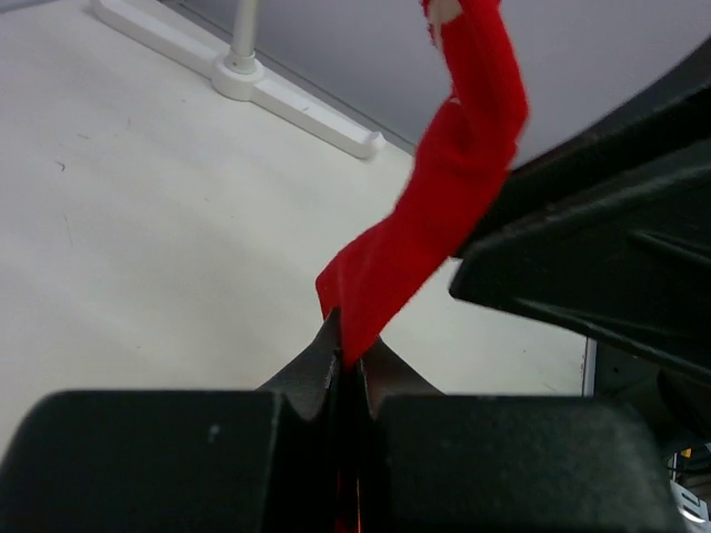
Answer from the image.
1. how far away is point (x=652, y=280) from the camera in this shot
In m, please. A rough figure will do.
roughly 0.09 m
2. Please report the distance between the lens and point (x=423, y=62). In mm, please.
roughly 579 mm
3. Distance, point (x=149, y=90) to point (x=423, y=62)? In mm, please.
roughly 343 mm
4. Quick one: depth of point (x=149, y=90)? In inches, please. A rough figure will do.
roughly 18 in
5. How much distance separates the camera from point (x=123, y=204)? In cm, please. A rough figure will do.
roughly 36 cm
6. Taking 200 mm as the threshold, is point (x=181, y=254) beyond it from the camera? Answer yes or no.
yes
